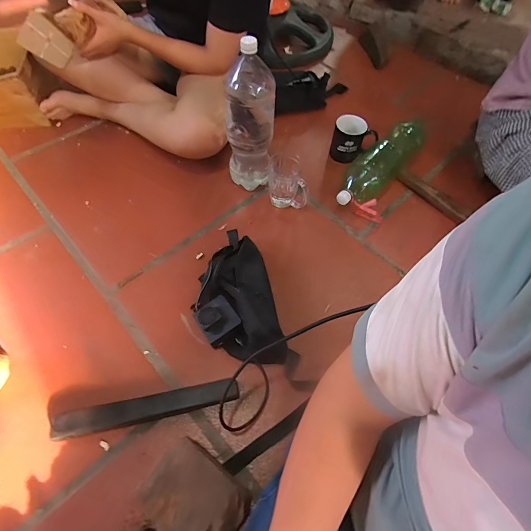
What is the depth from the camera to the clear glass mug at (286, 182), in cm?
79.7
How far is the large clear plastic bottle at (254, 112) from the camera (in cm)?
72.1
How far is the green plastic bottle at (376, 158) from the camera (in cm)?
82.9
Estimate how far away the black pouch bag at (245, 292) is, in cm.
65.0
